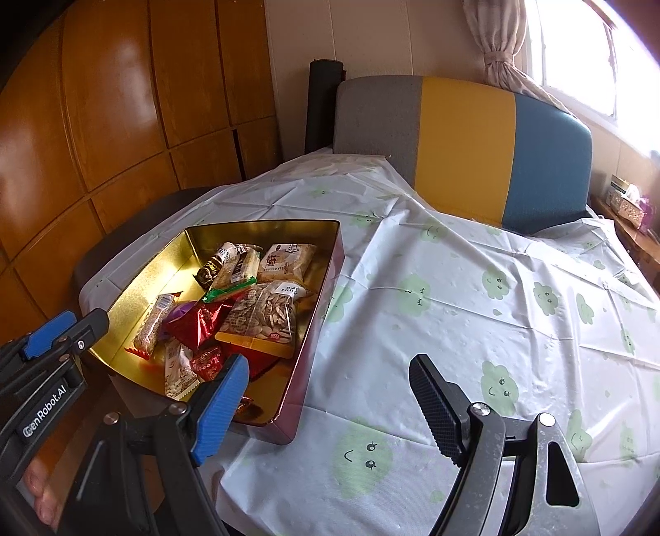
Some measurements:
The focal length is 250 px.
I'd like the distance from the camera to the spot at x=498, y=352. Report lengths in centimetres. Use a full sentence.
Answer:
Looking through the camera, the spot at x=498, y=352 is about 22.2 cm away.
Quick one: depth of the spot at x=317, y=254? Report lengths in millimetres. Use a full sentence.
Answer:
In this image, the depth of the spot at x=317, y=254 is roughly 351 mm.
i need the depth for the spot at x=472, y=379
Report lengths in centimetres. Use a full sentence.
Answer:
Relative to the camera, the spot at x=472, y=379 sits at a depth of 20.4 cm.
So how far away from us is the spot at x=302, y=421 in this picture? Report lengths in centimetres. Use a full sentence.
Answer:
The spot at x=302, y=421 has a depth from the camera of 19.0 cm.
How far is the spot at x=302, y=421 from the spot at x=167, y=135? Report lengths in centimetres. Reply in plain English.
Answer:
Straight-line distance, the spot at x=302, y=421 to the spot at x=167, y=135: 110.3 cm.
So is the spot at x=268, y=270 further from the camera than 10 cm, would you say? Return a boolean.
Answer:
True
